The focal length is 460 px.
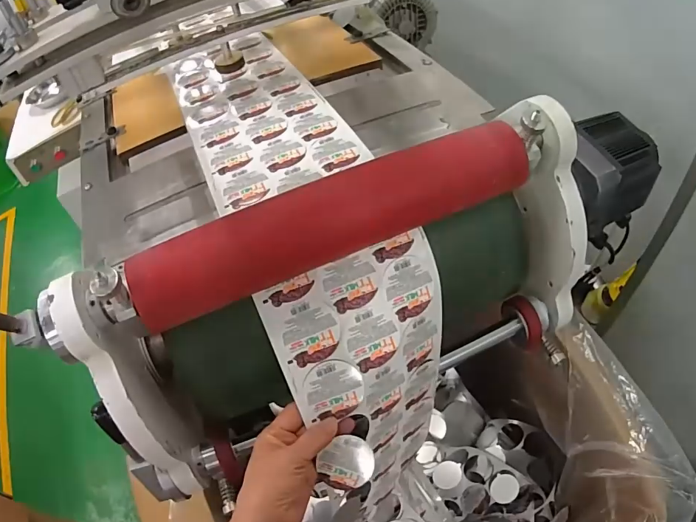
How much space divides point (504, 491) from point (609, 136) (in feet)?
2.061

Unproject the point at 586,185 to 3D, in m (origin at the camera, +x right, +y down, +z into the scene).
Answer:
(0.311, -0.101, 0.526)

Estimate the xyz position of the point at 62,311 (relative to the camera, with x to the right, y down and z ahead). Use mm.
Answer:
(-225, 37, 309)

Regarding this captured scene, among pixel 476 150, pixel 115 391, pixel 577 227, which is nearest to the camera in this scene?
pixel 115 391

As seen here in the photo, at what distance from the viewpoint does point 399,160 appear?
37.5cm

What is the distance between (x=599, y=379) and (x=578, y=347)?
60 millimetres

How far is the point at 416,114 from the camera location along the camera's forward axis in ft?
1.706

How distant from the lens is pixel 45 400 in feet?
4.934

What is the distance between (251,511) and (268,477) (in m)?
0.032

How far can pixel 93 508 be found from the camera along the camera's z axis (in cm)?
120.2

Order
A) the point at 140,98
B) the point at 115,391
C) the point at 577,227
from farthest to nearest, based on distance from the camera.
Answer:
the point at 140,98
the point at 577,227
the point at 115,391

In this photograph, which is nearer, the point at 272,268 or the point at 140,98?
the point at 272,268

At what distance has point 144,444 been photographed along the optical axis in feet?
1.181

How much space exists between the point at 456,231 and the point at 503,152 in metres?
0.093

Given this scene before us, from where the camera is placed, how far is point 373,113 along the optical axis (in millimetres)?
527

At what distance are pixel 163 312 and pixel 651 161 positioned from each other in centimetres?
65.3

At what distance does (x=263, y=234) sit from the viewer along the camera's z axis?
35.4 cm

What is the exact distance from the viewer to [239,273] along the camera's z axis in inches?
14.02

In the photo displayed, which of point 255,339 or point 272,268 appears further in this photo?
point 255,339

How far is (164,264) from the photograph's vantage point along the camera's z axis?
0.337 metres

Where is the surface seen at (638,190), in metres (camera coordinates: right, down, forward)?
(0.428, -0.110, 0.560)

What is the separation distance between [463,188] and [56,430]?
178.2 centimetres
